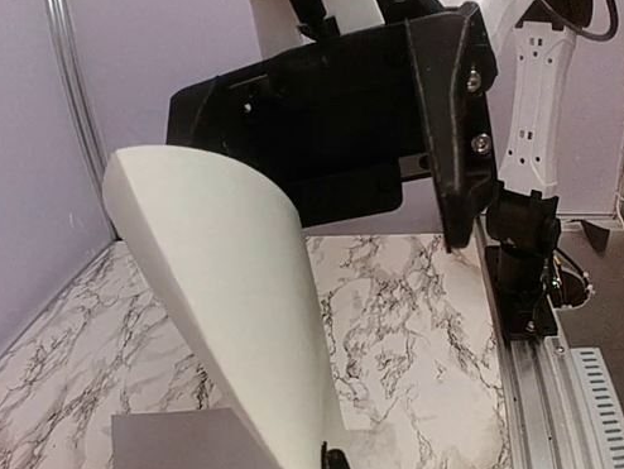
the point at (159, 388) z distance from camera:
458 mm
the point at (262, 298) range from camera:
87 mm
the point at (428, 250) range from camera:
634 mm
the point at (613, 350) z-depth:
395 mm
Distance (the point at (613, 350), the point at (201, 96)):
496 mm
